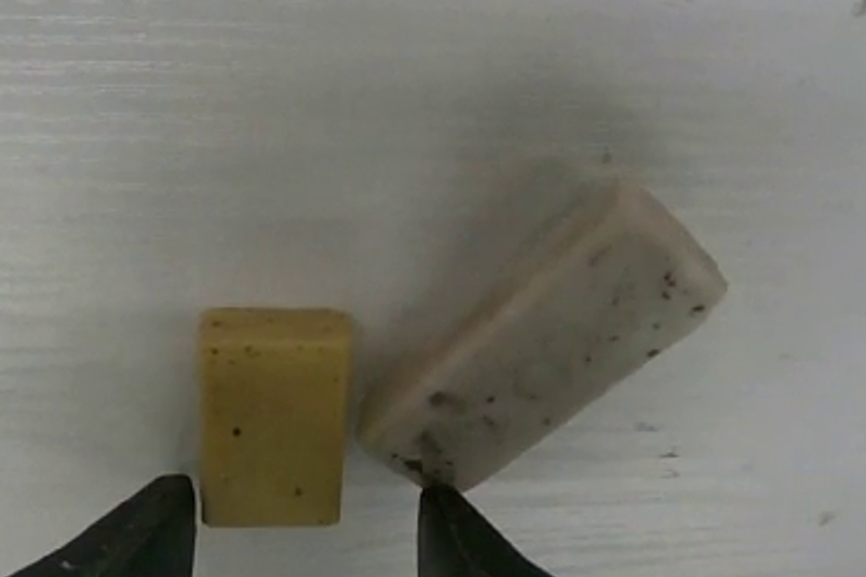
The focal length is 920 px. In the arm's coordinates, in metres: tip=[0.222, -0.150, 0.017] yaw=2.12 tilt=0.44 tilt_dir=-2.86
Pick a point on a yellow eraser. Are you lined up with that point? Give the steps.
Yellow eraser: at (278, 367)
Where the gripper would land: (299, 498)
Offset right in the image ≈ -0.004 m
Offset up in the image ≈ 0.027 m
Image right, in the arm's axes = (cos(yaw), sin(yaw)) = (cos(2.12), sin(2.12)) = (-0.522, 0.853)
Image up, in the arm's axes = (-sin(yaw), cos(yaw)) = (-0.853, -0.522)
Move = offset right × image right + offset up × image up = -0.004 × (-0.522, 0.853) + 0.027 × (-0.853, -0.522) = (-0.021, -0.018) m
Target = tip + move = (0.222, -0.150) + (-0.021, -0.018) = (0.201, -0.168) m
Distance to move = √((-0.021)² + (-0.018)²) = 0.028 m
Lined up (within 0.02 m)? 0.028 ≥ 0.02, so no
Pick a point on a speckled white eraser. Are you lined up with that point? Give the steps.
Speckled white eraser: at (616, 280)
Where the gripper would land: (299, 498)
Offset right in the image ≈ 0.041 m
Offset up in the image ≈ 0.040 m
Image right, in the arm's axes = (cos(yaw), sin(yaw)) = (cos(2.12), sin(2.12)) = (-0.522, 0.853)
Image up, in the arm's axes = (-sin(yaw), cos(yaw)) = (-0.853, -0.522)
Move = offset right × image right + offset up × image up = 0.041 × (-0.522, 0.853) + 0.040 × (-0.853, -0.522) = (-0.056, 0.014) m
Target = tip + move = (0.222, -0.150) + (-0.056, 0.014) = (0.166, -0.136) m
Distance to move = √((-0.056)² + 0.014²) = 0.058 m
Lined up (within 0.02 m)? 0.058 ≥ 0.02, so no
